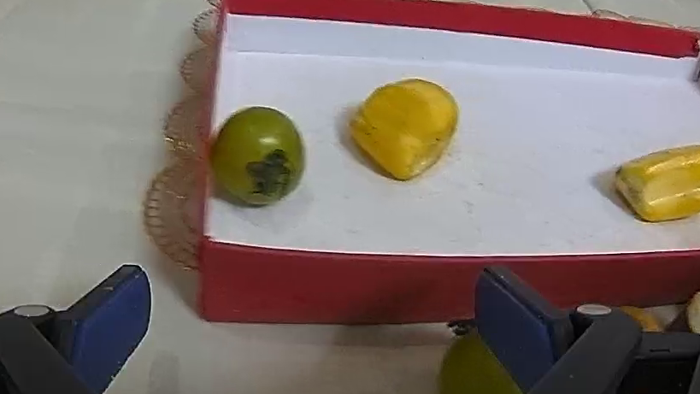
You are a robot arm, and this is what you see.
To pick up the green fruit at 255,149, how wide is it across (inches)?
1.3 inches.
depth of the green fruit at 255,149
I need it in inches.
8.6 inches.
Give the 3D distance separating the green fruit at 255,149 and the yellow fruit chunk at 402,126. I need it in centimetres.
6.6 centimetres.
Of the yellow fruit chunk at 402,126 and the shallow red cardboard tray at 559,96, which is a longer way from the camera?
The shallow red cardboard tray.
